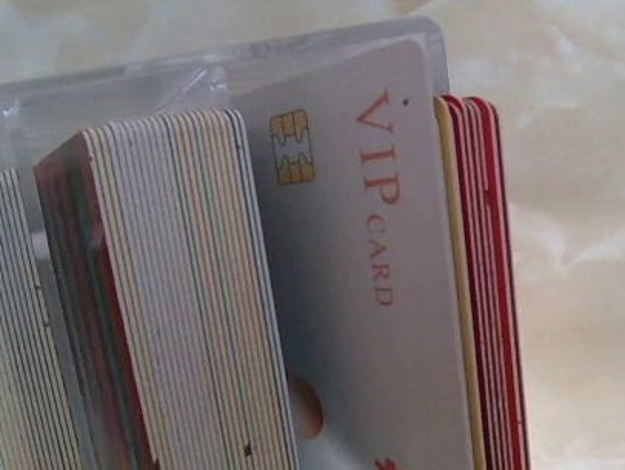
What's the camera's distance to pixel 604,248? Maybe 16.2 centimetres.
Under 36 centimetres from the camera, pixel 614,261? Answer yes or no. yes
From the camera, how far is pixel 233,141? Pixel 233,141 sits about 9.0 centimetres away.
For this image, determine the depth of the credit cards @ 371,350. I'd say 9.4 centimetres.
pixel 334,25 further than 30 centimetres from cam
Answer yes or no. no
